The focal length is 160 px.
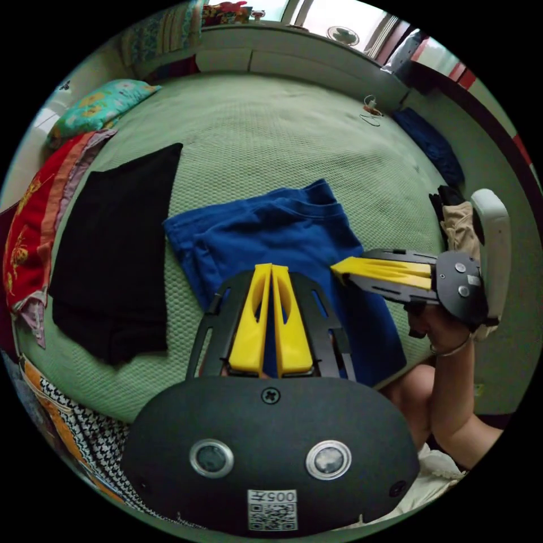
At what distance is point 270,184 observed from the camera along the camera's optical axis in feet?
0.904

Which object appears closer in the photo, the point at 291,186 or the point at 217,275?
the point at 217,275

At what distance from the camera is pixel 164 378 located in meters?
0.185

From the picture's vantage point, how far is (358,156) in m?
0.366

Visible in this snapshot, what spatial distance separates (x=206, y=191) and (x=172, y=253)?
12.4cm

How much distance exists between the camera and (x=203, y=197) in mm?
241

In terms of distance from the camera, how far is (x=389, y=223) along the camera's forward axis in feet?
1.073

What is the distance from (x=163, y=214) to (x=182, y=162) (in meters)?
0.139

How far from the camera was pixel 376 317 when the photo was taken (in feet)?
0.766

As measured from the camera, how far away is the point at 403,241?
0.322 metres

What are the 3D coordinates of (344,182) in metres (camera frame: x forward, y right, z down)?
(0.323, 0.173, -0.225)

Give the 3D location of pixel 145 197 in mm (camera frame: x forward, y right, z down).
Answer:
(210, -235, -143)

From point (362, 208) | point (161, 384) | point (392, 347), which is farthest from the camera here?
point (362, 208)

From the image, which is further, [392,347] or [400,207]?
[400,207]

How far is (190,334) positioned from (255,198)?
23.9 cm

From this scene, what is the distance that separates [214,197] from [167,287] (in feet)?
0.553

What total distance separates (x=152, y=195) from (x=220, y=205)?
0.141 metres

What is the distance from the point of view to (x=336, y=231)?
0.254 meters

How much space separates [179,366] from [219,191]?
0.984ft

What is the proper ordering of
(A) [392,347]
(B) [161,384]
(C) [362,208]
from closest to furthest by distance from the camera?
(B) [161,384] → (A) [392,347] → (C) [362,208]

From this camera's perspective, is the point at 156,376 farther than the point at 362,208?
No

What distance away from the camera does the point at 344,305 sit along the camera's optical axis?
0.242m

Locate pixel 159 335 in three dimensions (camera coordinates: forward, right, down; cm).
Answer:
(19.0, -17.2, 9.0)
